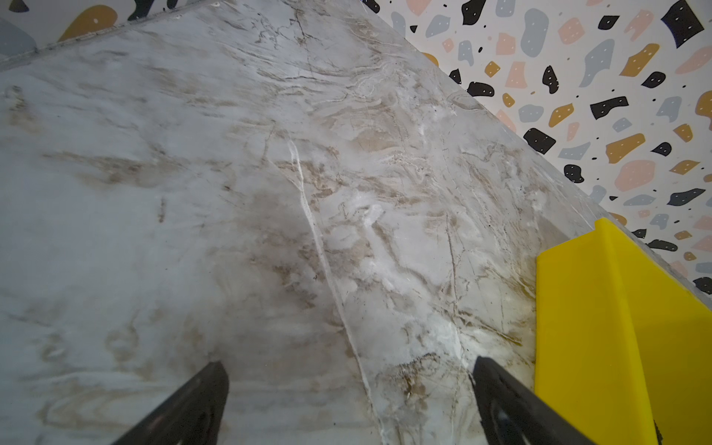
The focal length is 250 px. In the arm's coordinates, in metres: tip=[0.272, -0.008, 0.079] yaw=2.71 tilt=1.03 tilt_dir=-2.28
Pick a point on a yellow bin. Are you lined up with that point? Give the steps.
Yellow bin: pixel (624, 328)
Spot straight below the gripper: (299, 380)
Error right in the image ≈ 0.227 m
Error up in the image ≈ 0.030 m
Image right, in the arm's axes = (cos(yaw), sin(yaw)) = (cos(2.71), sin(2.71)) = (-0.908, 0.418)
Image up, in the arm's axes = (-sin(yaw), cos(yaw)) = (-0.418, -0.908)
Move = error right × image right + error up × image up = 0.227 × (-0.908, 0.418) + 0.030 × (-0.418, -0.908) = (-0.219, 0.068) m
Goal = tip + move = (0.272, -0.008) + (-0.219, 0.068) = (0.053, 0.060) m
Length of the move = √((-0.219)² + 0.068²) = 0.229 m
Lined up (within 0.02 m)? 0.229 ≥ 0.02, so no
